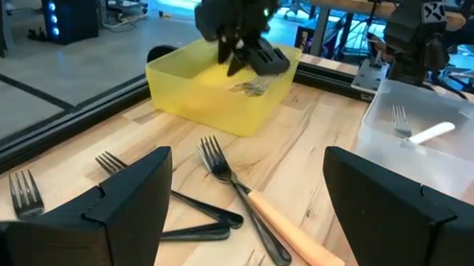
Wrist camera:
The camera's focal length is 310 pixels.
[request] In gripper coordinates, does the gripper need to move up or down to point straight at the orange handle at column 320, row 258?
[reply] down
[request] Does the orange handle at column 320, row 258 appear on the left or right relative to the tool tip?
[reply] right
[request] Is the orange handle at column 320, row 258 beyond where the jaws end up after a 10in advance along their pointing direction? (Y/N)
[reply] N
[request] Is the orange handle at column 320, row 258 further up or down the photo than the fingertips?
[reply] down
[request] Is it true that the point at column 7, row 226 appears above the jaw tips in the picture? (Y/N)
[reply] N
